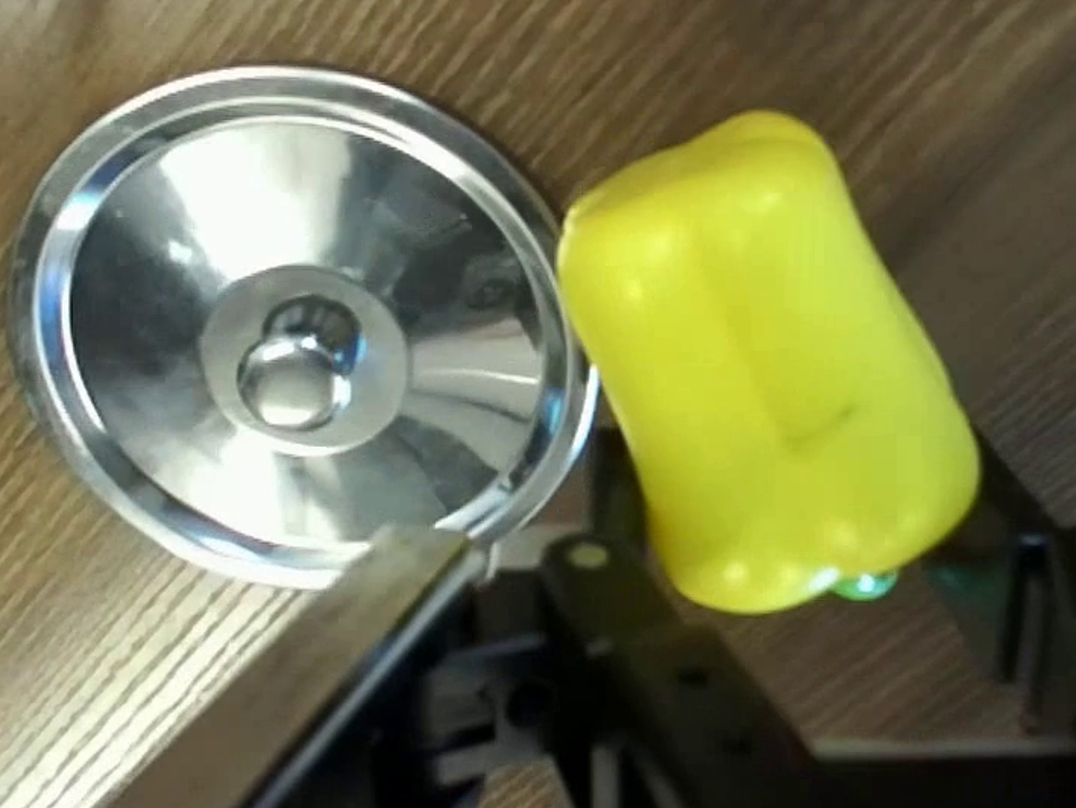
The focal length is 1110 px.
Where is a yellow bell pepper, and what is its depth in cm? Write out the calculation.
Location: (765, 359)
Endpoints: (662, 152), (864, 601)
Size in pixels = sqrt((864 - 662)^2 + (601 - 152)^2) = 492 px
Physical size ≈ 6.7 cm
Depth = focal length * physical size / size in pixels = 1110 * 6.7 / 492 = 15.1 cm
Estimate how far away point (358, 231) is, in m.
0.181
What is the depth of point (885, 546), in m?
0.143
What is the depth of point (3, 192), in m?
0.182
